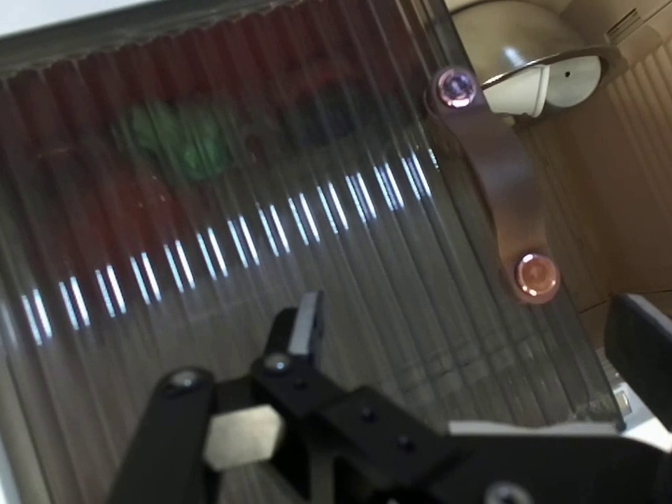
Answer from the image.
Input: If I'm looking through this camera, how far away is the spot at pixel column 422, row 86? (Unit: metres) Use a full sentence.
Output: The spot at pixel column 422, row 86 lies at roughly 0.203 m from the camera.
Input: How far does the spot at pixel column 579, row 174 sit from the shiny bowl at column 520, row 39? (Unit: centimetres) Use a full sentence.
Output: Between the shiny bowl at column 520, row 39 and the spot at pixel column 579, row 174, the distance is 22.9 cm.
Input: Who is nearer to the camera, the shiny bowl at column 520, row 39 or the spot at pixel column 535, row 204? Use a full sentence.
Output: Checking the shiny bowl at column 520, row 39 against the spot at pixel column 535, row 204, the one with less depth is the spot at pixel column 535, row 204.
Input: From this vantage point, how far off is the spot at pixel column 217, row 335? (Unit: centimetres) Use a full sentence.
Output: The distance from the camera to the spot at pixel column 217, row 335 is 17.9 cm.
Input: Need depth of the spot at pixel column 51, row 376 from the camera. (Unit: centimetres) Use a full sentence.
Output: Relative to the camera, the spot at pixel column 51, row 376 sits at a depth of 16.9 cm.
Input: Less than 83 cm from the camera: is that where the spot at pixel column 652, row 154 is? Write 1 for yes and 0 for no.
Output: 1
